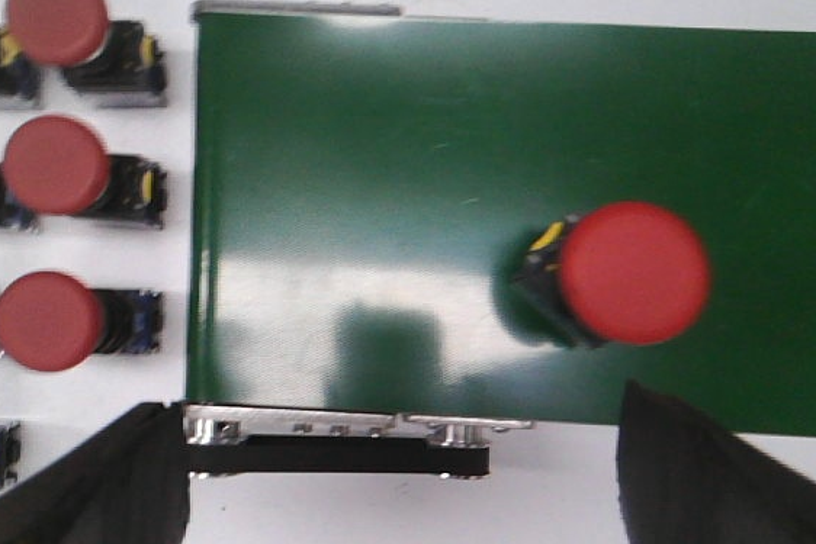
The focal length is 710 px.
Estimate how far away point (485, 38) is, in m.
0.267
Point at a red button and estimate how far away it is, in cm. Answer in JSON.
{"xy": [633, 261], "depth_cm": 19.5}
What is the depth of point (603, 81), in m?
0.266
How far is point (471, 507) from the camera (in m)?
0.328
